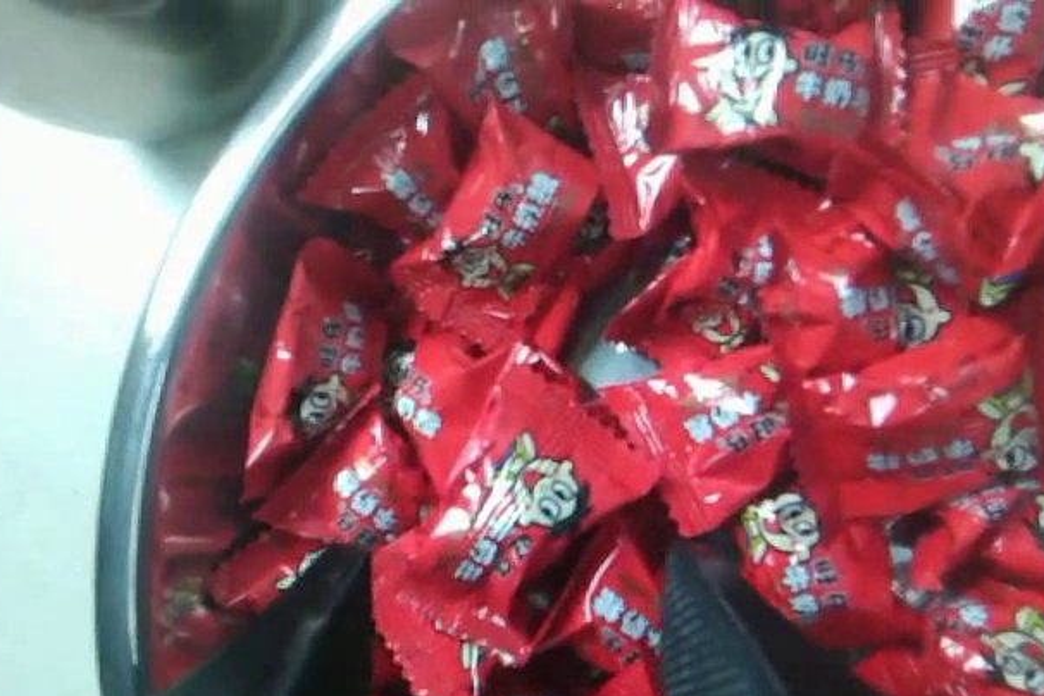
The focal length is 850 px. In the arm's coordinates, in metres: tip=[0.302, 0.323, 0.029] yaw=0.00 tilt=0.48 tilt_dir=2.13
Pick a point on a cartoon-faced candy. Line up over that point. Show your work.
Cartoon-faced candy: pixel (745, 73)
Going straight down, the gripper lands at: (545, 582)
Gap right in the image ~ 0.030 m
Gap up in the image ~ 0.080 m
Image right, in the arm's axes = (cos(yaw), sin(yaw)) = (cos(0.00), sin(0.00)) = (1.000, 0.000)
Image up, in the arm's axes = (-sin(yaw), cos(yaw)) = (0.000, 1.000)
Move = gap right * image right + gap up * image up = 0.030 * (1.000, 0.000) + 0.080 * (0.000, 1.000) = (0.030, 0.080) m
Goal = tip + move = (0.302, 0.323) + (0.030, 0.080) = (0.332, 0.403) m
Distance to move = sqrt(0.030**2 + 0.080**2) = 0.085 m
Already lined up (within 0.02 m)? 0.085 >= 0.02, so no
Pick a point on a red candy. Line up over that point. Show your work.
Red candy: pixel (331, 331)
Going straight down, the gripper lands at: (545, 582)
Gap right in the image ~ -0.040 m
Gap up in the image ~ 0.041 m
Image right, in the arm's axes = (cos(yaw), sin(yaw)) = (cos(0.00), sin(0.00)) = (1.000, 0.000)
Image up, in the arm's axes = (-sin(yaw), cos(yaw)) = (0.000, 1.000)
Move = gap right * image right + gap up * image up = -0.040 * (1.000, 0.000) + 0.041 * (0.000, 1.000) = (-0.040, 0.041) m
Goal = tip + move = (0.302, 0.323) + (-0.040, 0.041) = (0.262, 0.364) m
Distance to move = sqrt((-0.040)**2 + 0.041**2) = 0.057 m
Already lined up (within 0.02 m)? 0.057 >= 0.02, so no
